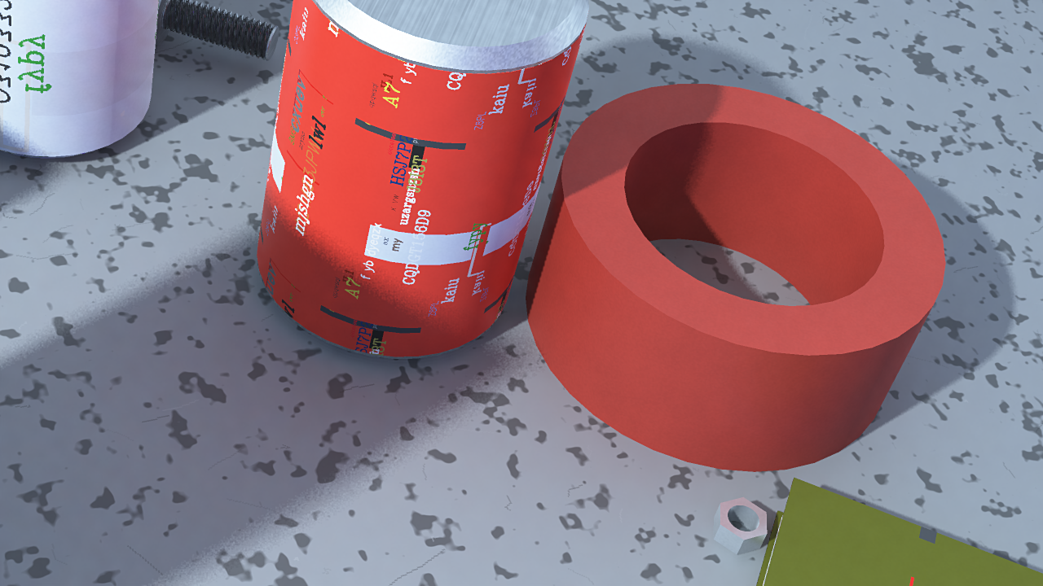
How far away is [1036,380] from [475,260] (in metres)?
0.189

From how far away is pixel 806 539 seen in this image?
18.31 inches

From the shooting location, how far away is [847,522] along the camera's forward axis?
1.549 ft

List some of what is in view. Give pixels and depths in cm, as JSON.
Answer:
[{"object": "can", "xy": [410, 164], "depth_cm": 44.6}, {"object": "bolt", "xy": [216, 27], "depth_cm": 56.9}]

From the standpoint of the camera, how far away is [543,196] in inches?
22.22

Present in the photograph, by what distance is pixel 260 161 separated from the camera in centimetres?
54.8

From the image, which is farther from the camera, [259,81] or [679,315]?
[259,81]

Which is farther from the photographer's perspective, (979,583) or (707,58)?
(707,58)

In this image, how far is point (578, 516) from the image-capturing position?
0.475 m

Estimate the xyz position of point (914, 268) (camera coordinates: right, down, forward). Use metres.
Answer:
(0.110, -0.007, 0.501)

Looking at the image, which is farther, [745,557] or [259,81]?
[259,81]

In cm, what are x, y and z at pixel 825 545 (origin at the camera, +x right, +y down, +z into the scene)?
(7.9, 6.6, 46.5)

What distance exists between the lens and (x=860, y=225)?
525 mm

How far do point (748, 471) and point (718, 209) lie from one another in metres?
0.094

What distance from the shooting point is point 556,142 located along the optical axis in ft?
1.919

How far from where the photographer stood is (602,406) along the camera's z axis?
0.498 meters

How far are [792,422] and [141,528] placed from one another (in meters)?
0.175
